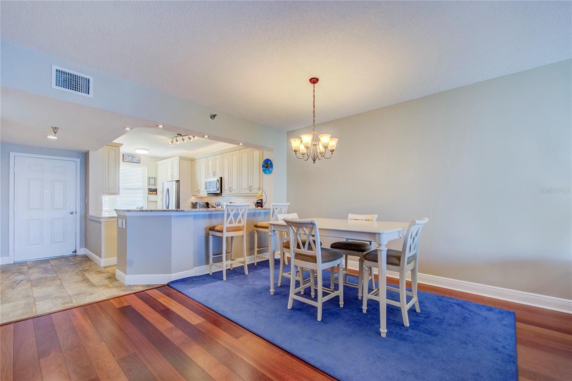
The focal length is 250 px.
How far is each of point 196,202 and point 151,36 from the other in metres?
5.44

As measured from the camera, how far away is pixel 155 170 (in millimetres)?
7551

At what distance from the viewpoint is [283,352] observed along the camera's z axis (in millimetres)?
1841

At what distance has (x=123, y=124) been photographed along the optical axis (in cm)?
325

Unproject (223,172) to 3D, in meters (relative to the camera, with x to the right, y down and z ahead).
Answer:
(-1.55, -0.45, 6.18)

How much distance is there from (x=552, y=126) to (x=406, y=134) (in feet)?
4.66

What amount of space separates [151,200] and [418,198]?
23.4 feet

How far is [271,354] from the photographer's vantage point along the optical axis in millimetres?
1815

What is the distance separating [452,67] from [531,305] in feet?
8.75

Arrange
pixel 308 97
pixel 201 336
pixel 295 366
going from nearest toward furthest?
1. pixel 295 366
2. pixel 201 336
3. pixel 308 97

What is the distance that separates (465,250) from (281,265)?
2.26m

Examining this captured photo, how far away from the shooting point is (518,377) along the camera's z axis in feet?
5.21

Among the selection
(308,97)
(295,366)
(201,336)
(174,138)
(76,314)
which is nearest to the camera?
(295,366)

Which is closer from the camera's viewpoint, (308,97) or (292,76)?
(292,76)

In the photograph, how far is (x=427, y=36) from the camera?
7.06 feet

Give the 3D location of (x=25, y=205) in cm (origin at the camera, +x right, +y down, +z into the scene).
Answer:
(-473, 28, 456)

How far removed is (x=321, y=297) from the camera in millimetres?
2285

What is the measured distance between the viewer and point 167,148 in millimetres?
6301

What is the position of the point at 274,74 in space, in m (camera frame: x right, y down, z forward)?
(-0.13, -1.29, 2.77)

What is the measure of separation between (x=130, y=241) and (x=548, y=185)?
15.9ft

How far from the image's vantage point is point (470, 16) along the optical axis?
194cm

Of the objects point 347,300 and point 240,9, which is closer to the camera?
point 240,9

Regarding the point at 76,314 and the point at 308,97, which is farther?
the point at 308,97
